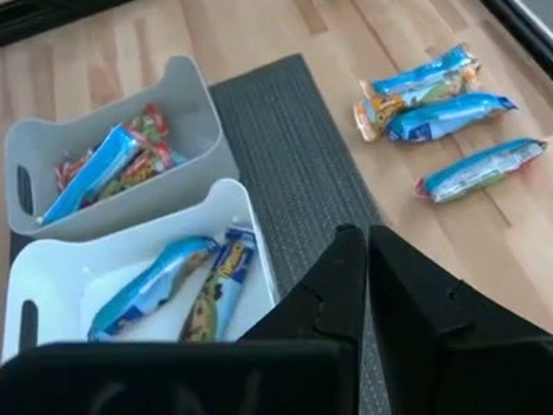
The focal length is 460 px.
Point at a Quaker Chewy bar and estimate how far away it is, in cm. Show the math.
Pixel: (480, 170)
Endpoints: (418, 195), (544, 144)
Apparent size = √((544 − 418)² + (195 − 144)²) = 136 px
Real size ≈ 12.3 cm
Distance = focal length × real size / apparent size = 460 × 12.3 / 136 = 41.6 cm
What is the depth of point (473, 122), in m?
0.460
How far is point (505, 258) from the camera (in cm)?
38.5
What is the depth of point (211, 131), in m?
0.493
